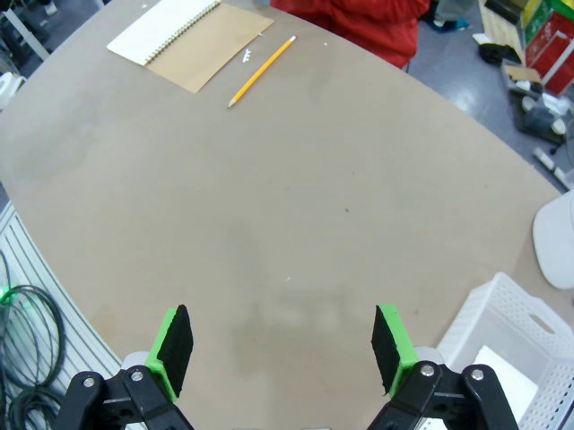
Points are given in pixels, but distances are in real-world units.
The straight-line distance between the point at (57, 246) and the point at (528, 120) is 198.8 cm.
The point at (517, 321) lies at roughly 33.1 cm from the camera.
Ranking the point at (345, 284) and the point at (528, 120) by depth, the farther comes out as the point at (528, 120).
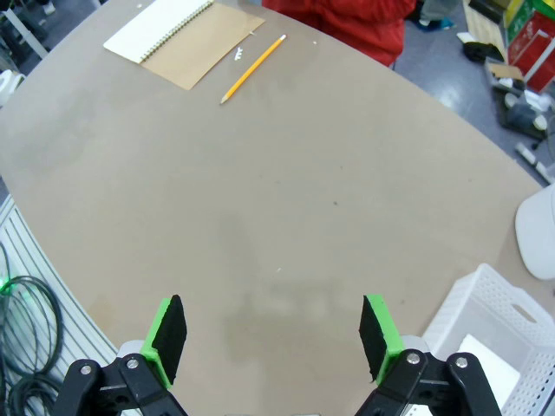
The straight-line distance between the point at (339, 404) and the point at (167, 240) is 30.7 cm.
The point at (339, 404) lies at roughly 33.6 cm from the camera.
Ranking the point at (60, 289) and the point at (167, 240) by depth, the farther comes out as the point at (60, 289).
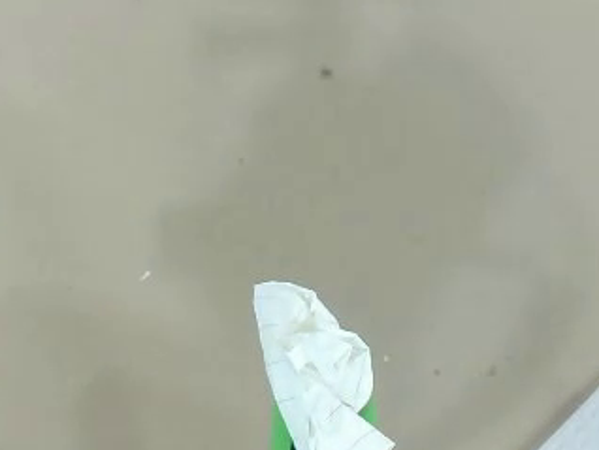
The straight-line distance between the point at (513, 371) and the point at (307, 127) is 14.7 cm.
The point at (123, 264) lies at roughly 28.8 cm from the camera.
